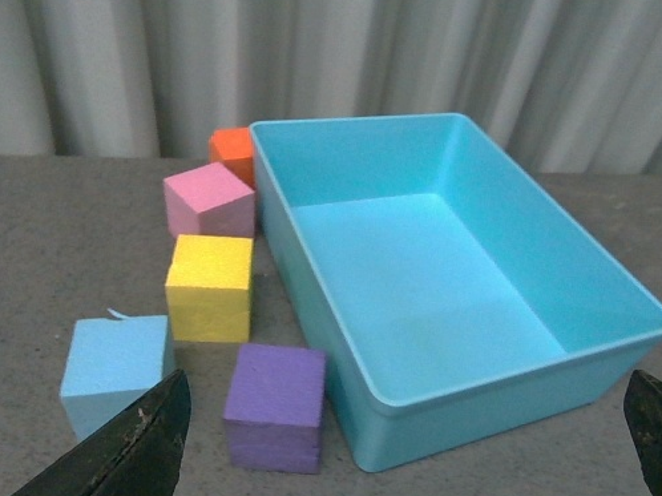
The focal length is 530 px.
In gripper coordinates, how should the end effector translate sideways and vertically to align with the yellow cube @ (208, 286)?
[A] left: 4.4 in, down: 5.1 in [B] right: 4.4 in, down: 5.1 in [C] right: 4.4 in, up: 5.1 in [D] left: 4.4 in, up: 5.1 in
A
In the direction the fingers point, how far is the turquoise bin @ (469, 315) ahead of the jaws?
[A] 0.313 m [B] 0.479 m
A
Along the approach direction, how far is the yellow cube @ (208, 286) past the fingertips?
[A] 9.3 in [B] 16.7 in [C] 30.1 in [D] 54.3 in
A
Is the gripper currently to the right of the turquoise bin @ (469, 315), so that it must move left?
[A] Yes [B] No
B
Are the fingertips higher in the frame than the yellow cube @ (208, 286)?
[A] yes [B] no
B
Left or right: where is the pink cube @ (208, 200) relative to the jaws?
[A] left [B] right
A
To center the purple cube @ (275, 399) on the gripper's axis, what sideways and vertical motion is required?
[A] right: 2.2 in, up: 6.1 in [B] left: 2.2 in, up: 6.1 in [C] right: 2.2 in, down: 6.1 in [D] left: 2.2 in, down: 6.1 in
D
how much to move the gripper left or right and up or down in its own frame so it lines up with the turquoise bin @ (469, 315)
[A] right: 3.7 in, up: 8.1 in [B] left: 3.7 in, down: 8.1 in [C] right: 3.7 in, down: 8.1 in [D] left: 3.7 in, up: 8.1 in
C
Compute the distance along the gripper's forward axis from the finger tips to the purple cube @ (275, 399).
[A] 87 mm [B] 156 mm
B
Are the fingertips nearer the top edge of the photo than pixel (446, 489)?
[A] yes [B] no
A
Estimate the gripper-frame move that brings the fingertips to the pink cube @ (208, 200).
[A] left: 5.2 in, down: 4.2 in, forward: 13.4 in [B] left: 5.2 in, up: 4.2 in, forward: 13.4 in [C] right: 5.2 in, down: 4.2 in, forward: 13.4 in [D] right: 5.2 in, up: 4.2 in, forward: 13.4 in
A
